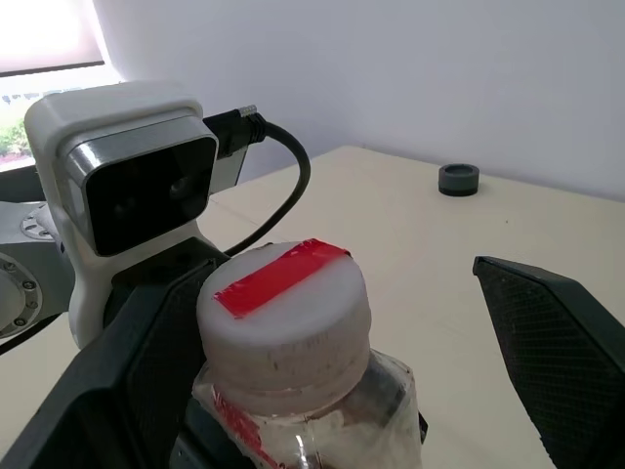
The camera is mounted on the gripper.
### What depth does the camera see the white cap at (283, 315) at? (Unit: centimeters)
8.0cm, roughly.

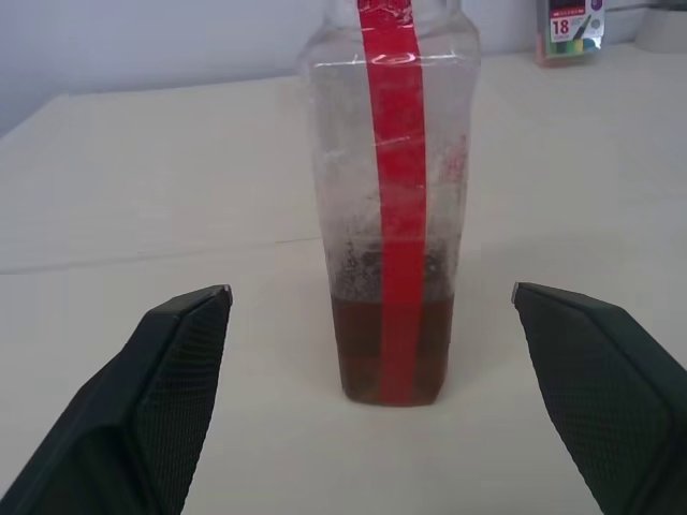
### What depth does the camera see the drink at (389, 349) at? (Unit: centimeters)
16.1cm, roughly.

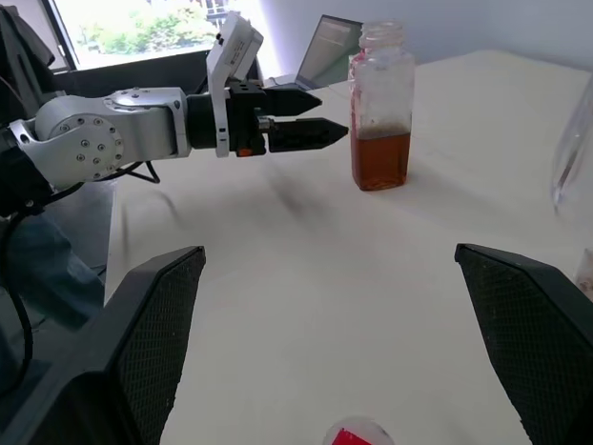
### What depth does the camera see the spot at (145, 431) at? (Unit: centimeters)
6.4cm, roughly.

